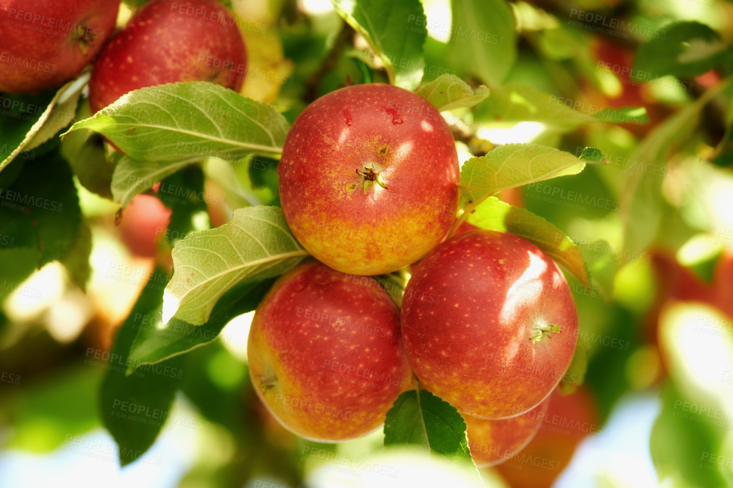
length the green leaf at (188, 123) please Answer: About 0.084 m.
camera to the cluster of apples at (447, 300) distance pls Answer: About 0.328 m.
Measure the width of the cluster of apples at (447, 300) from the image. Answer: About 0.110 m.
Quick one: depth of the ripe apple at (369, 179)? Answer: About 0.318 m.
